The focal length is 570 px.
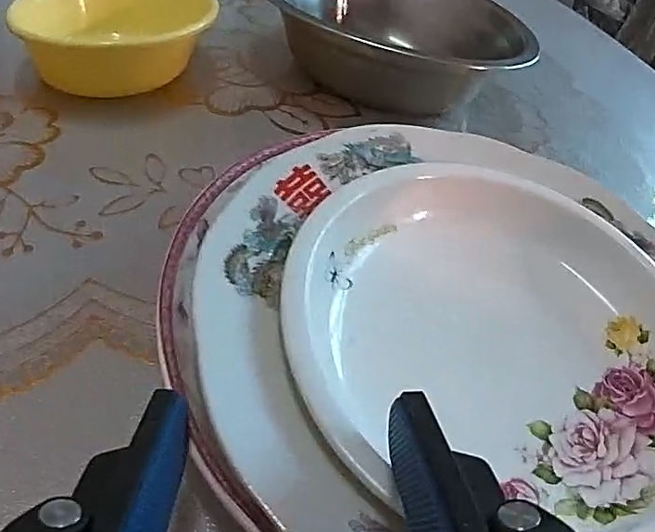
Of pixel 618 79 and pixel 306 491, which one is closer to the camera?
pixel 306 491

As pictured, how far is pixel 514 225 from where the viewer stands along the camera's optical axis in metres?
0.207

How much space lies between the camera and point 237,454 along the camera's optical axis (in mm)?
115

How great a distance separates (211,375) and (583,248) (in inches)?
5.89

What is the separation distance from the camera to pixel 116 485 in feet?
0.268

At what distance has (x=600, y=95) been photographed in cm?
42.5

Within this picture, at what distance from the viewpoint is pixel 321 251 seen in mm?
164

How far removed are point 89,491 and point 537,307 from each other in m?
0.161

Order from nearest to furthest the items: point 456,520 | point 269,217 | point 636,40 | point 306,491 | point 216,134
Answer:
point 456,520, point 306,491, point 269,217, point 216,134, point 636,40

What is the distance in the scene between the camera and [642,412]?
163 millimetres

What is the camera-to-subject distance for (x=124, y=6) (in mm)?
308

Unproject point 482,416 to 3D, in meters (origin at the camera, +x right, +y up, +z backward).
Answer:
(0.046, -0.044, -0.160)

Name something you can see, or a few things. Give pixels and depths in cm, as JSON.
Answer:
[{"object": "rose plate", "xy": [505, 328], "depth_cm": 18.5}]

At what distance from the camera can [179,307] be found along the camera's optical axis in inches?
5.54

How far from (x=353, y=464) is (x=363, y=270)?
0.254ft

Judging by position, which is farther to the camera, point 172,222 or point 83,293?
point 172,222

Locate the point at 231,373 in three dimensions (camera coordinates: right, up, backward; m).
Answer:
(-0.022, -0.025, -0.129)

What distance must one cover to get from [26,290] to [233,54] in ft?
0.691
